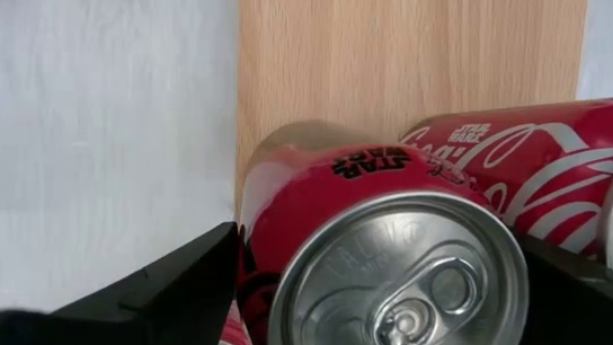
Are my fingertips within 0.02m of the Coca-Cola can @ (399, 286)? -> No.
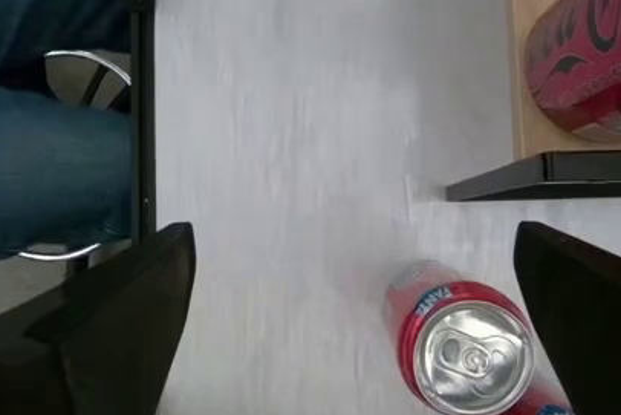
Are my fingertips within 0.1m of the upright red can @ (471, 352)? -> No.
